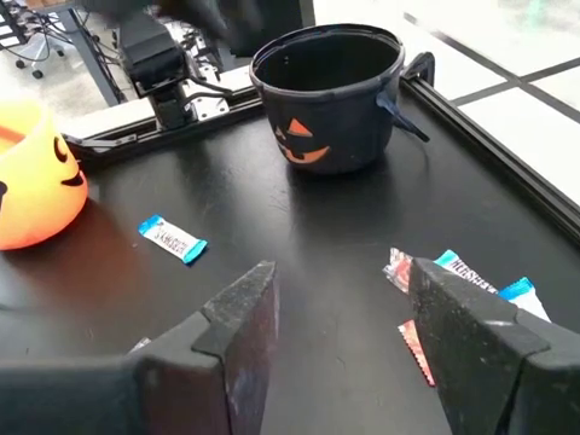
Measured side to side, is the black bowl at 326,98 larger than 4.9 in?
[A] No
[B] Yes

[B] Yes

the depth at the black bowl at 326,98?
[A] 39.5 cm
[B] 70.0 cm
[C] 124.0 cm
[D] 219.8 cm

[A] 39.5 cm

